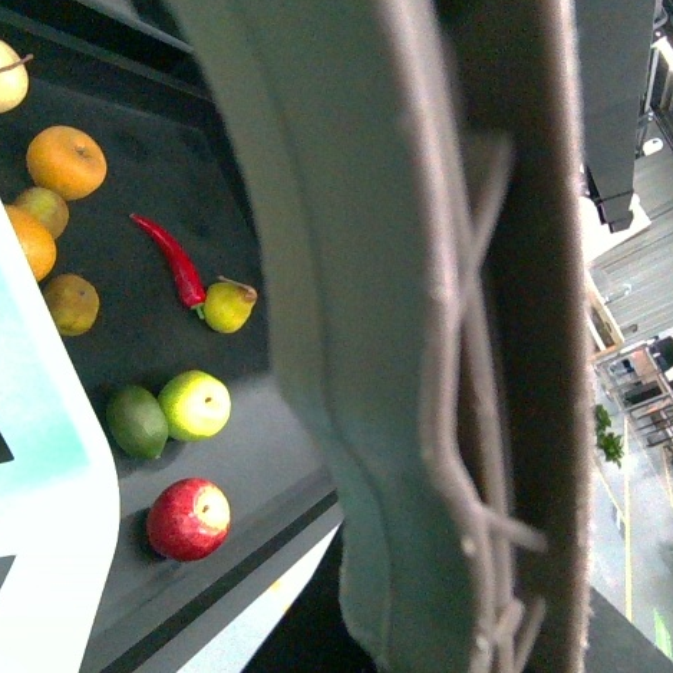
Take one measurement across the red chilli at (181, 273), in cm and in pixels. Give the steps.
True span: about 12.7 cm
Opposite edges: (148, 220), (201, 305)
Apparent span = sqrt((201 - 148)^2 + (305 - 220)^2) = 100 px
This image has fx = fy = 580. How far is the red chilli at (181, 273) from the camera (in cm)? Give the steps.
Distance = focal length * true span / apparent span = 580 * 12.7 / 100 = 73.7 cm
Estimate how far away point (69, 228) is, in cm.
62.0
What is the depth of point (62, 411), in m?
0.21
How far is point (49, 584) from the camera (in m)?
0.20
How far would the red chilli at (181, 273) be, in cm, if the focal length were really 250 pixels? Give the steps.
Distance = focal length * true span / apparent span = 250 * 12.7 / 100 = 31.8 cm
